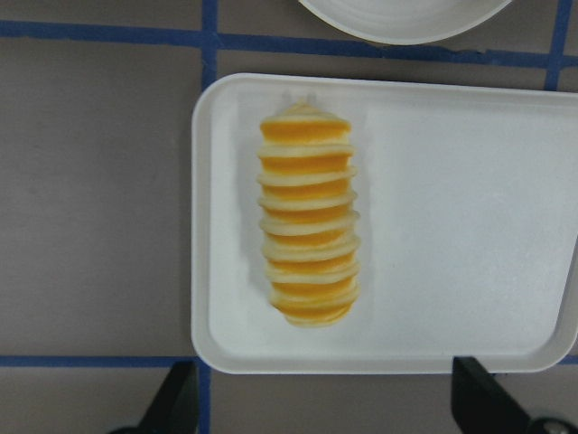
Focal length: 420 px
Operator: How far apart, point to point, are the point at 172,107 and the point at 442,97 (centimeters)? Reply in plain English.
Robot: Somewhere around 18.3cm.
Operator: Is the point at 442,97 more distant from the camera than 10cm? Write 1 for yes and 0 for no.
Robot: 1
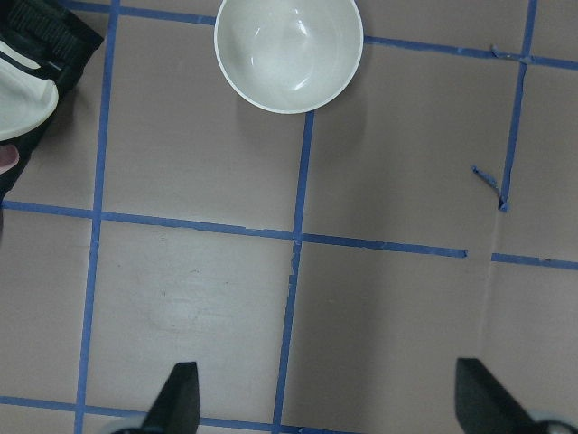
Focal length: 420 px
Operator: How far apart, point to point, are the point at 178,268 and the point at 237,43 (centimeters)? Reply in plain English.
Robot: Somewhere around 26.6cm.
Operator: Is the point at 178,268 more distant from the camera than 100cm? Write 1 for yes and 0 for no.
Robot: 0
